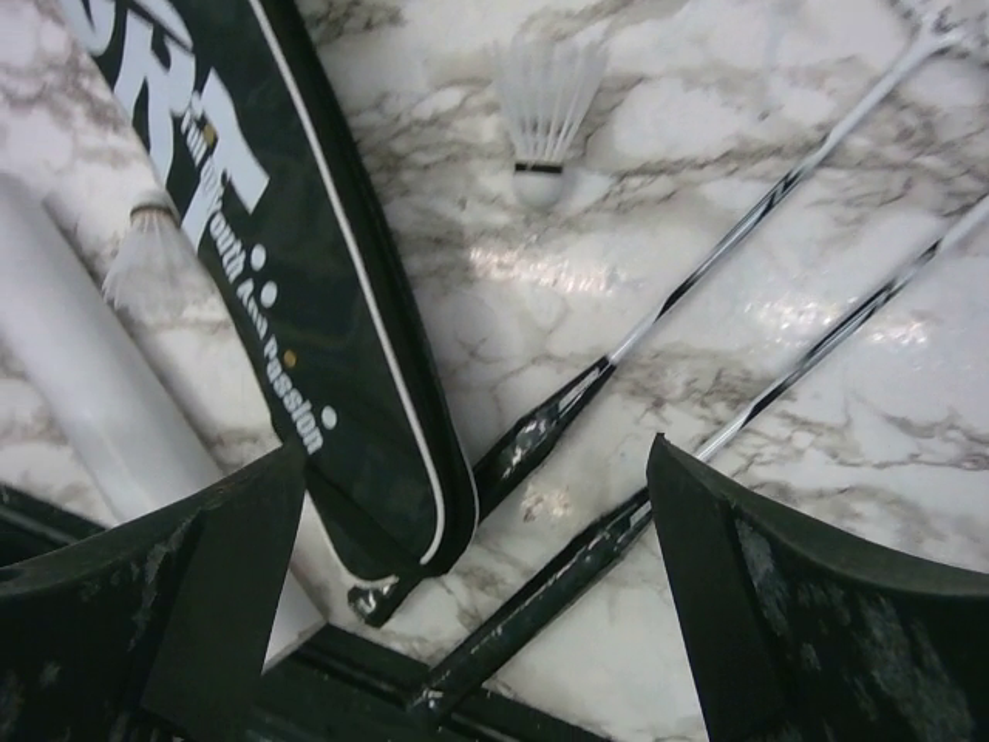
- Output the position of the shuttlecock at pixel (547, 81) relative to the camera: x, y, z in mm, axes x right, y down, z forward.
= [24, -146, 300]
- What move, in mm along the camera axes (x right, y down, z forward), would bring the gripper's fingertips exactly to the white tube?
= [-209, 27, 214]
